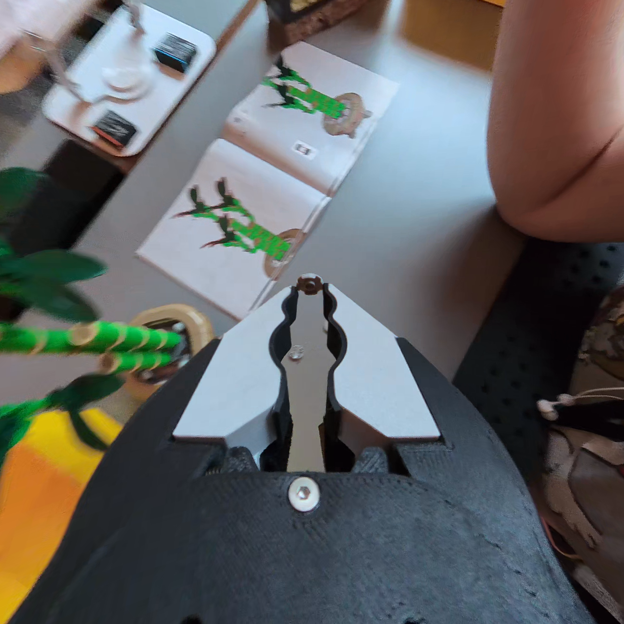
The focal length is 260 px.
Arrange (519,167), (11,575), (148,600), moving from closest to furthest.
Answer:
(148,600) < (519,167) < (11,575)

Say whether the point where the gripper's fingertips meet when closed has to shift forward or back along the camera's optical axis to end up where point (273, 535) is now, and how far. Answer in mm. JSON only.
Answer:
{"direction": "back", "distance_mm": 108}

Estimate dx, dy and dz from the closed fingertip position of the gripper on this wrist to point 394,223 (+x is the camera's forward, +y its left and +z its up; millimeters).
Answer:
(182, -106, 98)

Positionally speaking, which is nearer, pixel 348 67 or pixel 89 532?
pixel 89 532

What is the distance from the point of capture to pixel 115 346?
193 millimetres

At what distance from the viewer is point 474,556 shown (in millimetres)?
42

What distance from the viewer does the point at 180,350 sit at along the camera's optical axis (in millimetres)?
267

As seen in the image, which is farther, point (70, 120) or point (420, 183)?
point (70, 120)

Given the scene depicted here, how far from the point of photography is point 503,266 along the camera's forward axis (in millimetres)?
320

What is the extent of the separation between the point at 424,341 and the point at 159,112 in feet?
1.558

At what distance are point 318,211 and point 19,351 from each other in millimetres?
299

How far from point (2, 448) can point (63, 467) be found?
0.386 feet

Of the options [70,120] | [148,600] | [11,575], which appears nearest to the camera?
[148,600]

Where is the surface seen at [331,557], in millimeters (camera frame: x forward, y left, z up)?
(43, -3, -40)

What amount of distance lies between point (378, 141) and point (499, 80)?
16.0 centimetres

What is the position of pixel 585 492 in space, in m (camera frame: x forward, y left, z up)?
(0.233, -0.244, -0.161)

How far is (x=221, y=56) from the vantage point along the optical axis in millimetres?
384

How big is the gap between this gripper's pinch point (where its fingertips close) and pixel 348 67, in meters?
0.401

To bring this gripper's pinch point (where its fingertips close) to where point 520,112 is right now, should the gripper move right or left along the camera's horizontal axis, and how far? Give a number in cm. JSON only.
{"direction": "right", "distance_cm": 17.0}

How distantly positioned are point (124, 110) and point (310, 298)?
38.1 cm

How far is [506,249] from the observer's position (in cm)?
32.3

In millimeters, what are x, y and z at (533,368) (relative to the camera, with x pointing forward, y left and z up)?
(281, -238, -60)

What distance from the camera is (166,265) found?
0.338 metres

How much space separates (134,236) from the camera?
0.346 meters

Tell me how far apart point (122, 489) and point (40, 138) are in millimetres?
554

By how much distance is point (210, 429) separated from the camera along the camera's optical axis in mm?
66

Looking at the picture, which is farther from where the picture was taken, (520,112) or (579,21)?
(520,112)
